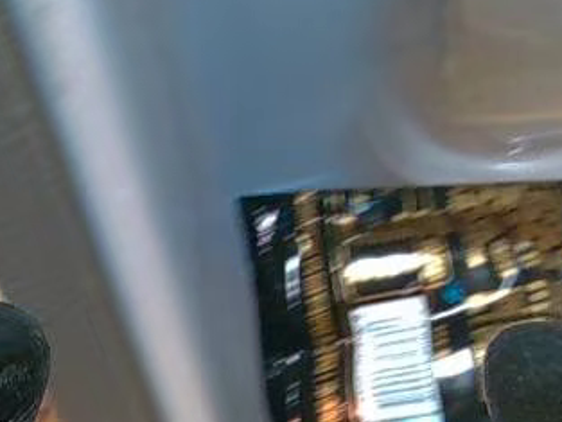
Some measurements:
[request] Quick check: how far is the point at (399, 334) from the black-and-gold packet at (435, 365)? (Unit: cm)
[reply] Close to 1.1 centimetres.
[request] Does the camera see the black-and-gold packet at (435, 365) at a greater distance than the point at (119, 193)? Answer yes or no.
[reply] yes
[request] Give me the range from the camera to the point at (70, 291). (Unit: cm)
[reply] Looks like 14.0 centimetres.
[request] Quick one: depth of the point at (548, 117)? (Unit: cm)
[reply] The point at (548, 117) sits about 26.5 centimetres away.
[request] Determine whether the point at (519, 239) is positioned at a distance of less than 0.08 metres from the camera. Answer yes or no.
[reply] no
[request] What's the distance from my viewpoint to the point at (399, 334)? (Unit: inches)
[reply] The point at (399, 334) sits about 7.0 inches away.
